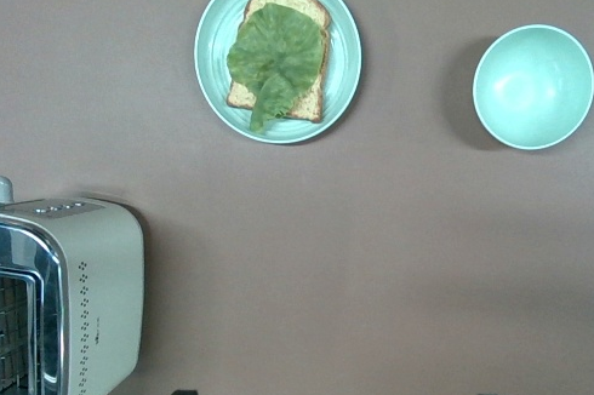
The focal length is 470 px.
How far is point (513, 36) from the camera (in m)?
0.520
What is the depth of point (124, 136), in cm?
59.8
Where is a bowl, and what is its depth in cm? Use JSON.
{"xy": [535, 76], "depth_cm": 55.9}
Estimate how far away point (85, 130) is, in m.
0.598
